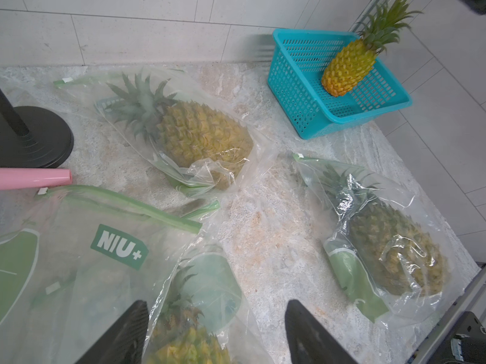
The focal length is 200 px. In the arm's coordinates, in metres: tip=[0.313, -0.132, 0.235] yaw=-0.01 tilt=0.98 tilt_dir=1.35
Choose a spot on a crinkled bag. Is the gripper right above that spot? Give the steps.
Crinkled bag: pixel (398, 252)
Where the gripper would land: (172, 305)
Error right in the image ≈ 0.323 m
Error up in the image ≈ 0.065 m
Image right, in the arm's axes = (cos(yaw), sin(yaw)) = (cos(-0.01), sin(-0.01)) = (1.000, -0.010)
Image up, in the arm's axes = (-sin(yaw), cos(yaw)) = (0.010, 1.000)
Move = error right × image right + error up × image up = 0.323 × (1.000, -0.010) + 0.065 × (0.010, 1.000) = (0.324, 0.062) m
Target = tip + move = (0.313, -0.132) + (0.324, 0.062) = (0.637, -0.070) m
Distance to move = √(0.324² + 0.062²) = 0.330 m
Lined up (within 0.02 m)? 0.330 ≥ 0.02, so no
